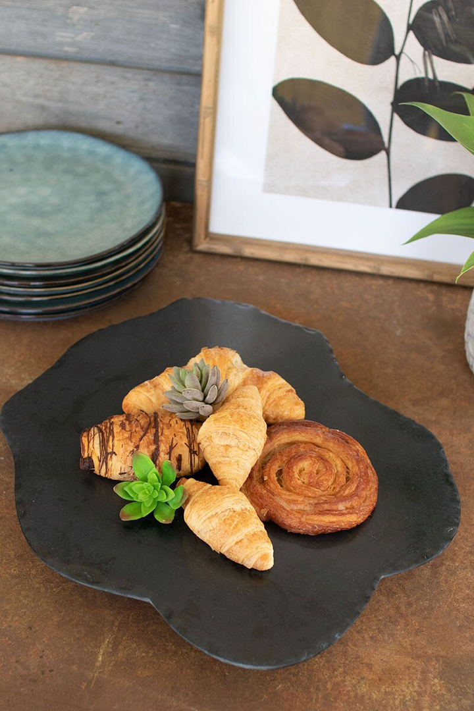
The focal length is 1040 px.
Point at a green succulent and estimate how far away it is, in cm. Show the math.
Location: (151, 491)
Endpoints: (131, 460), (170, 523)
Apparent size = √((170 − 131)² + (523 − 460)²) = 74 px
Physical size ≈ 5.5 cm
Depth = focal length × physical size ÷ apparent size = 1040 × 5.5 ÷ 74 = 77.3 cm
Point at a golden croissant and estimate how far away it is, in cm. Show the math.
Location: (236, 376)
Endpoints: (133, 388), (294, 390)
Apparent size = √((294 − 133)² + (390 − 388)²) = 161 px
Physical size ≈ 13.2 cm
Depth = focal length × physical size ÷ apparent size = 1040 × 13.2 ÷ 161 = 85.3 cm
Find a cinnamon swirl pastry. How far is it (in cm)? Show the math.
Location: (311, 479)
Endpoints: (254, 467), (376, 494)
Apparent size = √((376 − 254)² + (494 − 467)²) = 125 px
Physical size ≈ 9.6 cm
Depth = focal length × physical size ÷ apparent size = 1040 × 9.6 ÷ 125 = 79.9 cm
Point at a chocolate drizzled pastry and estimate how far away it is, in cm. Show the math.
Location: (144, 438)
Endpoints: (80, 447), (197, 442)
Apparent size = √((197 − 80)² + (447 − 442)²) = 117 px
Physical size ≈ 9.0 cm
Depth = focal length × physical size ÷ apparent size = 1040 × 9.0 ÷ 117 = 80.0 cm
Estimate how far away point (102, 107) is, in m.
1.14
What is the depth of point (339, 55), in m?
0.98
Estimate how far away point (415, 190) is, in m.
1.03
